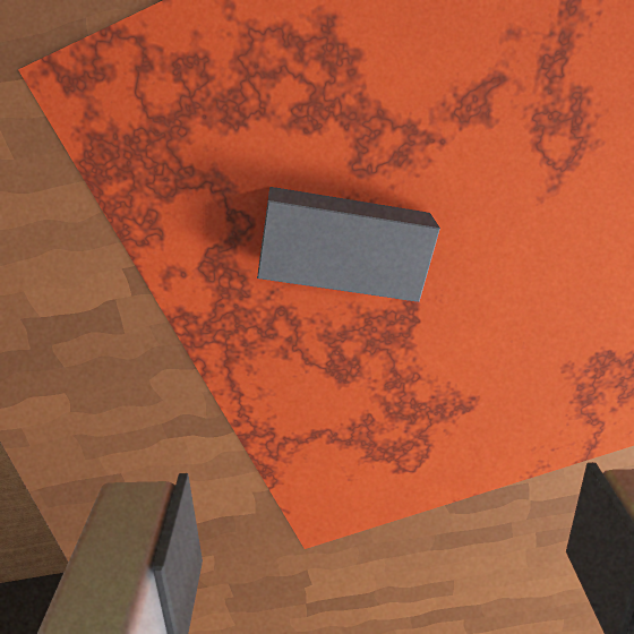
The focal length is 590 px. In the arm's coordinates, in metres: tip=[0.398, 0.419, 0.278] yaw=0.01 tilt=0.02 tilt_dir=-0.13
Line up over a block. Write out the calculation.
Block: pixel (347, 245)
Where the gripper would land: (327, 189)
Error right in the picture: about 0.007 m
Error up in the picture: about -0.018 m
Picture right, in the arm's axes = (cos(yaw), sin(yaw)) = (cos(0.01), sin(0.01)) = (1.000, 0.010)
Picture up, in the arm's axes = (-sin(yaw), cos(yaw)) = (-0.010, 1.000)
Move = error right * picture right + error up * picture up = 0.007 * (1.000, 0.010) + (-0.018) * (-0.010, 1.000) = (0.007, -0.018) m
New position = tip + move = (0.398, 0.419) + (0.007, -0.018) = (0.405, 0.401) m
Distance to move = sqrt(0.007^2 + (-0.018)^2) = 0.019 m
Lined up before moving (within 0.02 m)? 0.019 < 0.02, so yes
